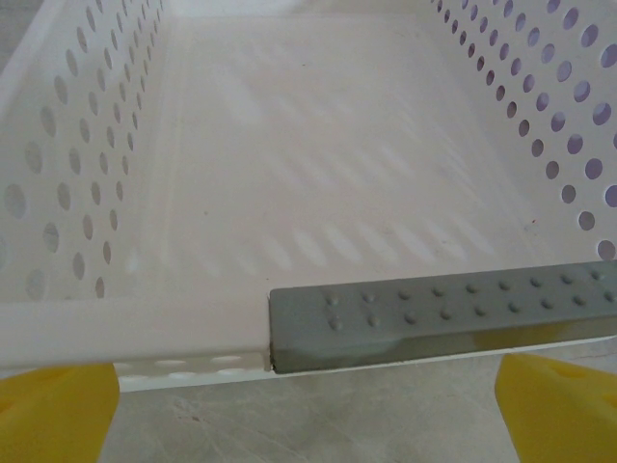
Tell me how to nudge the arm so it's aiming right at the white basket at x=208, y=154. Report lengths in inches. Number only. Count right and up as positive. -1.9, +0.9
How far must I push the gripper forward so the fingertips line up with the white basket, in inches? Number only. 4.9
